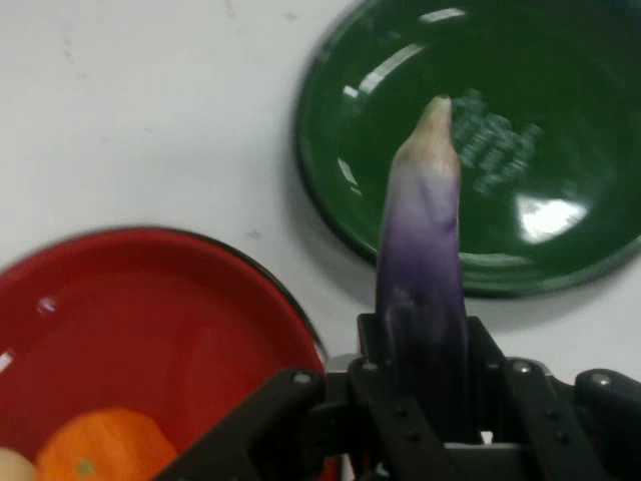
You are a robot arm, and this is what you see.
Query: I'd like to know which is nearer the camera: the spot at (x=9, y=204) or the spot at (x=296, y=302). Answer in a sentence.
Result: From the camera's viewpoint, the closer of the spot at (x=9, y=204) and the spot at (x=296, y=302) is the spot at (x=296, y=302).
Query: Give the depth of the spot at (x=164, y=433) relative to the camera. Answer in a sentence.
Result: Looking through the camera, the spot at (x=164, y=433) is about 321 mm away.
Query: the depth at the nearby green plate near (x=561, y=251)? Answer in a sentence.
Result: The range from the camera to the nearby green plate near (x=561, y=251) is 327 mm.
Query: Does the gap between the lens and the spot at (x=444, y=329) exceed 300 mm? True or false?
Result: False.
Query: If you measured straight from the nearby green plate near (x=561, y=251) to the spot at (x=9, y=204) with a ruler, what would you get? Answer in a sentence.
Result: A string stretched from the nearby green plate near (x=561, y=251) to the spot at (x=9, y=204) would measure 341 mm.
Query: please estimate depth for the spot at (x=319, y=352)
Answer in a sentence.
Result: The spot at (x=319, y=352) has a depth from the camera of 301 mm.
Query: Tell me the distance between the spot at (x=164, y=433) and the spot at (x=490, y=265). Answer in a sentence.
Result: Measured point to point, the spot at (x=164, y=433) and the spot at (x=490, y=265) are 196 mm apart.
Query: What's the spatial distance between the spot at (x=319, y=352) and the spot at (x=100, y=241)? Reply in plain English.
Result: Straight-line distance, the spot at (x=319, y=352) to the spot at (x=100, y=241): 145 mm.
